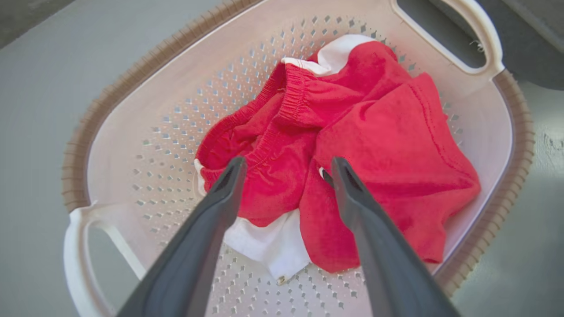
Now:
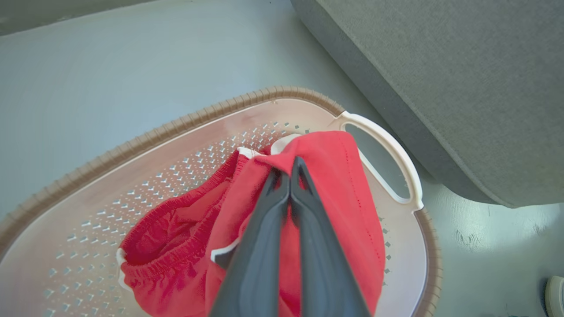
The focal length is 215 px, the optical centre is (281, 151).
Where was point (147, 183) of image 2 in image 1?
[200, 92]
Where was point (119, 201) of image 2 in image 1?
[180, 110]
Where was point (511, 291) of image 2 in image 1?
out of view
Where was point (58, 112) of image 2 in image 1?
[116, 64]
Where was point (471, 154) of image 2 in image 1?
[560, 19]
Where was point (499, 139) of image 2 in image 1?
out of view
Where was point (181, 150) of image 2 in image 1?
[223, 54]
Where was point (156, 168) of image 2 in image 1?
[204, 74]
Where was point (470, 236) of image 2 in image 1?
[562, 140]
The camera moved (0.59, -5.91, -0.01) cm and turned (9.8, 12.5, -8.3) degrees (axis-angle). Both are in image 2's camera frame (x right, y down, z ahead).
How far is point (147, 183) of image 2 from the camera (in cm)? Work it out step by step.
Same point in image 1: (200, 92)
Lens distortion: small
Without the rotation = (200, 92) rotated by (-9.8, -12.5, 8.3) degrees = (153, 111)
Shift in y = 111 - 183 = -72 px
Pixels from centre = 111 - 151 = -40 px
Depth = (focal length · move down - pixels from centre · move ahead) / shift = (215 · (-5.91) - (-40) · (-0.01)) / (-72) = (-1270.65 - 0.4) / (-72) = -1271.05 / (-72) = 17.7 cm
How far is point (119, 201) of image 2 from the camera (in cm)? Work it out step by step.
Same point in image 1: (180, 110)
Lens distortion: small
Without the rotation = (180, 110) rotated by (-9.8, -12.5, 8.3) degrees = (124, 125)
Shift in y = 125 - 201 = -76 px
Pixels from centre = 125 - 151 = -26 px
Depth = (focal length · move down - pixels from centre · move ahead) / shift = (215 · (-5.91) - (-26) · (-0.01)) / (-76) = (-1270.65 - 0.26) / (-76) = -1270.91 / (-76) = 16.7 cm
